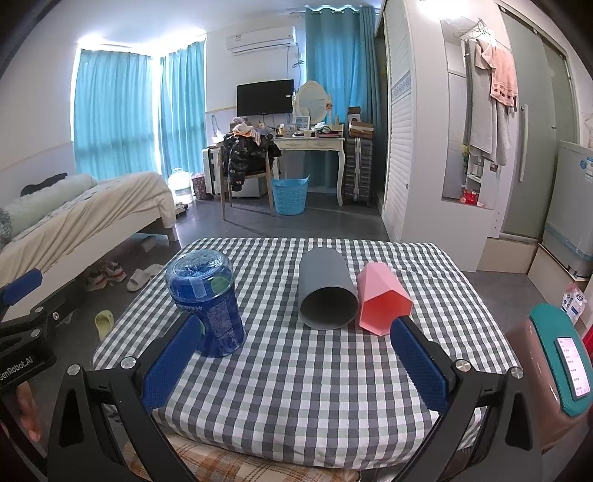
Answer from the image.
If the image were rotated 180 degrees, which side would the blue bottle at x=200, y=280 be on, right or left? Right
Standing equally far from each, which of the blue bottle at x=200, y=280 or the blue basket at x=289, y=191 would call for the shorter focal length to fill the shot? The blue basket
If a label said the blue bottle at x=200, y=280 is shorter than the blue basket at x=289, y=191, would the label be inaccurate? No
Is the pixel column number of the blue bottle at x=200, y=280 lower than that of the image's centre column? Yes
